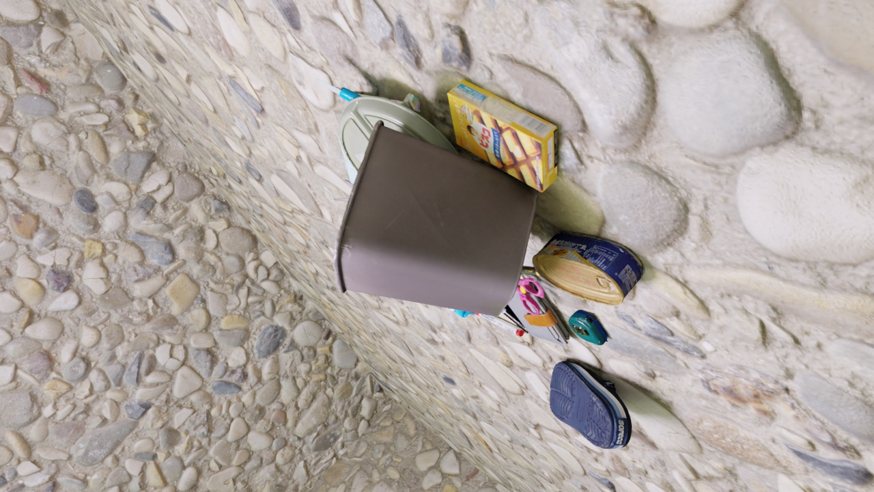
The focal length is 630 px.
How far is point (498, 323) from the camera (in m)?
1.242
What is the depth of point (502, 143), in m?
0.717
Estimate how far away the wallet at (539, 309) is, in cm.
105.5
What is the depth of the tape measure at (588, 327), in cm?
95.5
